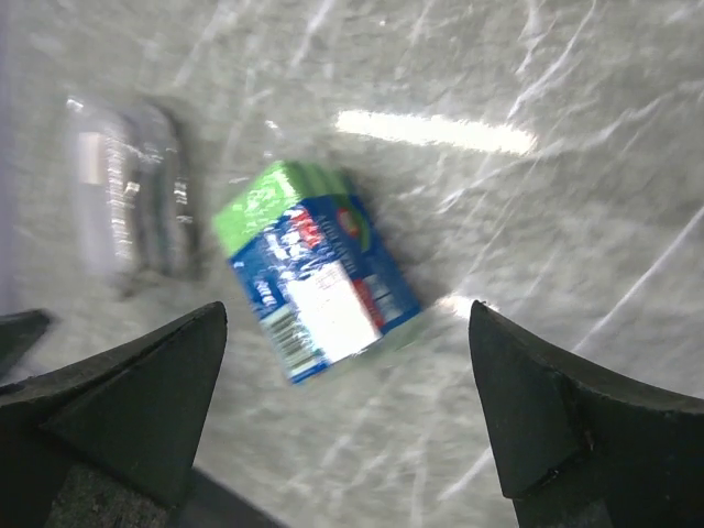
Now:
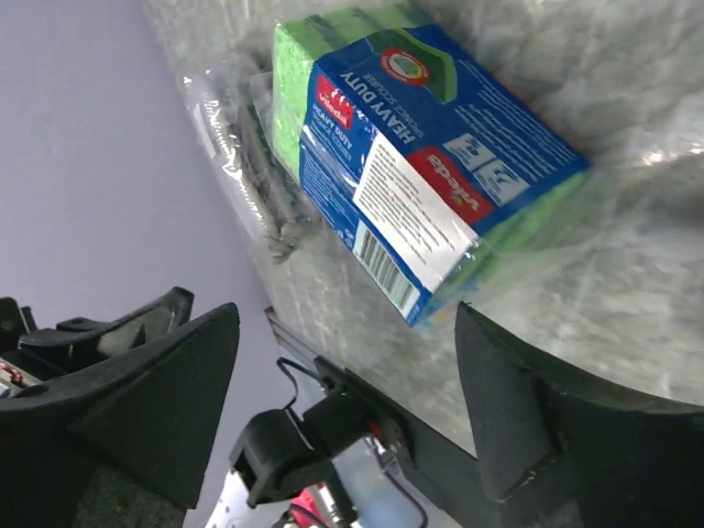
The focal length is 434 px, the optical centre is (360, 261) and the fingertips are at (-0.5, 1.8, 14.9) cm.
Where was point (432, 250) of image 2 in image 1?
[344, 338]
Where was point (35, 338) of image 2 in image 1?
out of view
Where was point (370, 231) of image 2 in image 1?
[293, 313]
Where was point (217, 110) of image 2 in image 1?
[123, 151]
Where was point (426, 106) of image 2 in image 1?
[356, 250]
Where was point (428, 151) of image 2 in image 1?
[359, 280]
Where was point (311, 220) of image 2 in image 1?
[172, 270]
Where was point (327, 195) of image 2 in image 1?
[258, 276]
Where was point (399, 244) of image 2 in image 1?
[317, 328]
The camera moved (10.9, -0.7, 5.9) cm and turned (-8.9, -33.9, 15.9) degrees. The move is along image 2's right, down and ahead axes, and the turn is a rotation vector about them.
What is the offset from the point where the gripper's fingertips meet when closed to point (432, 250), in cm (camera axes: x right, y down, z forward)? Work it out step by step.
Match in image 1: (344, 338)
Lens distortion: small
Corrected for the turn = (344, 338) rotated by (8.9, 33.9, -15.9) degrees = (641, 237)
Shift in x = 641 - 432 = 209 px
Pixels from centre = 641 - 360 = 281 px
Depth = (focal length × move right - pixels from centre × move ahead) / shift = (434 × 10.9 - 281 × 5.9) / 209 = (4730.6 - 1657.9) / 209 = 3072.7 / 209 = 14.7 cm
Right of the camera = (x - centre x) × depth / focal length = (432 - 360) × 14.7 / 434 = 2.4 cm
Down from the camera = (y - centre y) × depth / focal length = (250 - 261) × 14.7 / 434 = -0.4 cm
From the fingertips = (right, down, depth) - fingertips = (2.4, -0.4, 14.7) - (-0.5, 1.8, 14.9) = (2.9, -2.2, -0.2) cm
Between the fingers? no
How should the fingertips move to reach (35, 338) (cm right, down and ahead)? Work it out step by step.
Match in image 1: out of view, so can't triangulate
Estimated depth ≈ 28.9 cm
Right of the camera ≈ -22.0 cm
Down from the camera ≈ 5.2 cm
From the fingertips = (right, down, depth) - fingertips = (-22.0, 5.2, 28.9) - (-0.5, 1.8, 14.9) = (-21.5, 3.4, 14.0) cm
Between the fingers? no
